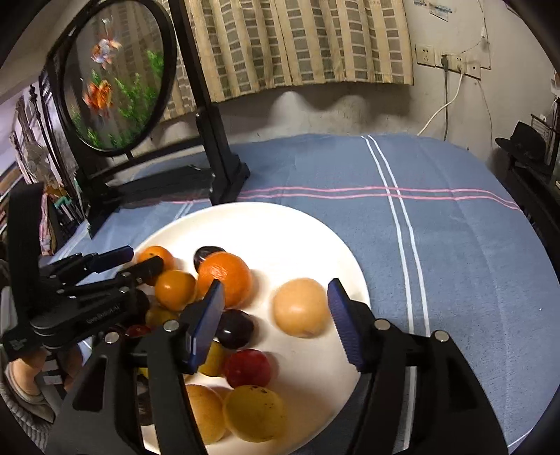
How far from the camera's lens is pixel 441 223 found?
0.176 meters

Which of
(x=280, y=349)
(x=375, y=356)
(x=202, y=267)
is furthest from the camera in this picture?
(x=202, y=267)

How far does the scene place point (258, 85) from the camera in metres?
0.660

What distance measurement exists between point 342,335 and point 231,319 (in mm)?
85

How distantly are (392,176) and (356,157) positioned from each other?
0.077 metres

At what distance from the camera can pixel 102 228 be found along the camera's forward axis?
13.93 inches

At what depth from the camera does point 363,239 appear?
192 mm

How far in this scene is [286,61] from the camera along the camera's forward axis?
0.627 metres

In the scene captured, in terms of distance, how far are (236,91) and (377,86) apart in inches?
21.35

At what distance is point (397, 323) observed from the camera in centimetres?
12.9

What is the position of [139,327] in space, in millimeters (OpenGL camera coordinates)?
(-117, -84, -141)

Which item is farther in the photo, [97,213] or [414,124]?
[414,124]

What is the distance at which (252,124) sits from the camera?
0.884 m

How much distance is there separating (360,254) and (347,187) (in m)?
0.105

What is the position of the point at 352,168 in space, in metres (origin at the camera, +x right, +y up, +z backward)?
(0.107, 0.085, -0.284)

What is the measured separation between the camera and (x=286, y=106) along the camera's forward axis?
797 mm

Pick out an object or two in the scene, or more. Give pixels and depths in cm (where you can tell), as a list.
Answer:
- checked curtain (298, 46): 54.2 cm
- dark-framed goldfish screen (116, 81)
- pale wall (350, 112): 74.8 cm
- blue striped cloth (455, 245): 15.4 cm

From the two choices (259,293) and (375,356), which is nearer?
(375,356)
